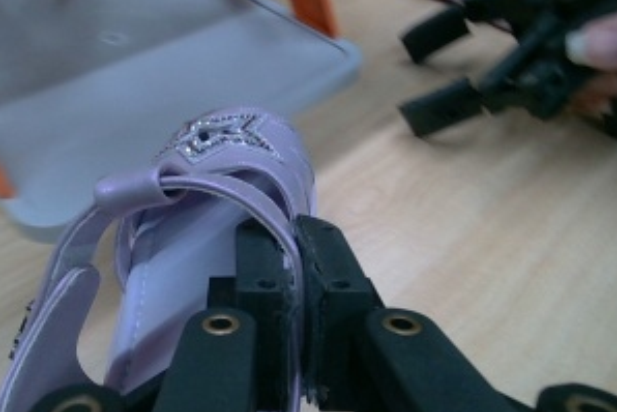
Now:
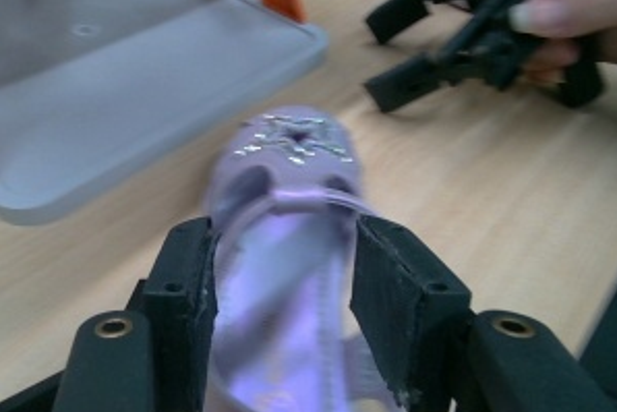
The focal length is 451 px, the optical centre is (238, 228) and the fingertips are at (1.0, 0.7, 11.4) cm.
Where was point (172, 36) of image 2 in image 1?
[201, 47]
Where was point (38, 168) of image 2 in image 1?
[60, 184]
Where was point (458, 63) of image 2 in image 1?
[503, 91]
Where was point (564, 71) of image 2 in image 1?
[611, 102]
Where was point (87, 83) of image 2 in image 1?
[112, 97]
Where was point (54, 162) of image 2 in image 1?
[77, 178]
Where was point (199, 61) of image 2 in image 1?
[228, 74]
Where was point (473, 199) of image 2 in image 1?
[511, 234]
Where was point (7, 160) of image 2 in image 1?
[29, 173]
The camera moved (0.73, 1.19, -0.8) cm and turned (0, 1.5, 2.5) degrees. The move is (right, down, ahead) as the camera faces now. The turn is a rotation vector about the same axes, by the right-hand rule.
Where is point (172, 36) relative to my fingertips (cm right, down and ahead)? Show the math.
Same point in image 1: (201, 47)
Lens distortion: small
Corrected for the turn = (201, 47) rotated by (0, -1.5, -2.5) degrees = (181, 49)
Parallax in y = 49 - 36 = 13 px
Pixels from centre = 49 - 228 = -179 px
Depth = (focal length * move down - pixels from centre * move ahead) / parallax = (451 * 1.19 - (-179) * (-0.8)) / 13 = (536.69 - 143.2) / 13 = 393.49 / 13 = 30.3 cm
Right of the camera = (x - centre x) * depth / focal length = (172 - 238) * 30.3 / 451 = -4.4 cm
Down from the camera = (y - centre y) * depth / focal length = (36 - 228) * 30.3 / 451 = -12.9 cm
From the fingertips = (right, down, depth) - fingertips = (-4.4, -12.9, 30.3) - (1.0, 0.7, 11.4) = (-5.4, -13.6, 18.9) cm
Between the fingers? no
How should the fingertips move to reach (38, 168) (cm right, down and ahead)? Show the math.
Same point in image 1: (60, 184)
Lens distortion: small
Corrected for the turn = (60, 184) rotated by (0, -1.5, -2.5) degrees = (44, 192)
Parallax in y = 192 - 168 = 24 px
Pixels from centre = 192 - 228 = -36 px
Depth = (focal length * move down - pixels from centre * move ahead) / parallax = (451 * 1.19 - (-36) * (-0.8)) / 24 = (536.69 - 28.8) / 24 = 507.89 / 24 = 21.2 cm
Right of the camera = (x - centre x) * depth / focal length = (38 - 238) * 21.2 / 451 = -9.4 cm
Down from the camera = (y - centre y) * depth / focal length = (168 - 228) * 21.2 / 451 = -2.8 cm
From the fingertips = (right, down, depth) - fingertips = (-9.4, -2.8, 21.2) - (1.0, 0.7, 11.4) = (-10.4, -3.5, 9.8) cm
Between the fingers? no
